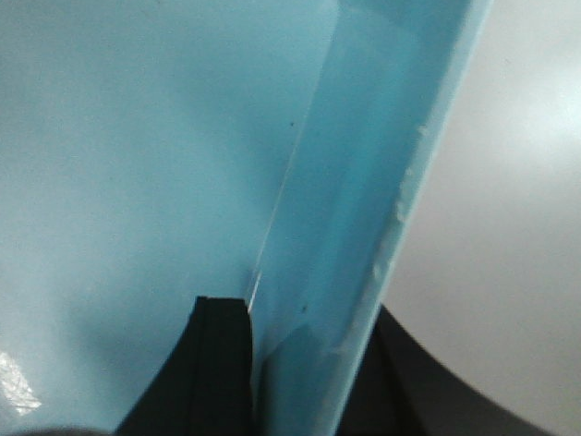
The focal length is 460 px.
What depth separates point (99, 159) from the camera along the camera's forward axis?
0.146 meters

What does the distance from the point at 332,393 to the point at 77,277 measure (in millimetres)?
111

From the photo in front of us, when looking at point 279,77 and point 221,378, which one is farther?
point 279,77

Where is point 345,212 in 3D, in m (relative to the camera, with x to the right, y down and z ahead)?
(0.012, -0.001, 0.102)

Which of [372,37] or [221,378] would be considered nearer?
[221,378]

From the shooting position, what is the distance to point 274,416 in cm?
9.0

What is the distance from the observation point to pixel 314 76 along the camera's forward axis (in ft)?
0.483

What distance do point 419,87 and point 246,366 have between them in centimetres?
6.3

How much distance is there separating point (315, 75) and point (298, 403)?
103 millimetres

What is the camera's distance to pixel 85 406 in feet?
0.532

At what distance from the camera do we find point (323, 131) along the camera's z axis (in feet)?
0.437

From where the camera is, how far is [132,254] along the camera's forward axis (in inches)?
6.15

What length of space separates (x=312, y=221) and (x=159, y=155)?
6.2 centimetres

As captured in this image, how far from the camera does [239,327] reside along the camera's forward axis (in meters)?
0.097

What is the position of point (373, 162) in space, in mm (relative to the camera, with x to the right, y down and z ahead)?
(18, -12, 96)

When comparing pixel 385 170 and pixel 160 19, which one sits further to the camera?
pixel 160 19

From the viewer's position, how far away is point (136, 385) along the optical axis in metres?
0.163

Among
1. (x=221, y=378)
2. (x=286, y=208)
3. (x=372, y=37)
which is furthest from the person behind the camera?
(x=286, y=208)

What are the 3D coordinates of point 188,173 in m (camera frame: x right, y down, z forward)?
(-0.034, -0.015, 0.152)

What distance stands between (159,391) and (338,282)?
0.036 metres

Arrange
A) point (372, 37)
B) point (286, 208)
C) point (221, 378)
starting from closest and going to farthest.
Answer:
point (221, 378)
point (372, 37)
point (286, 208)

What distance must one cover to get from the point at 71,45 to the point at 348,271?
108 millimetres

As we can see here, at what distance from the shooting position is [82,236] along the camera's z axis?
5.90 inches
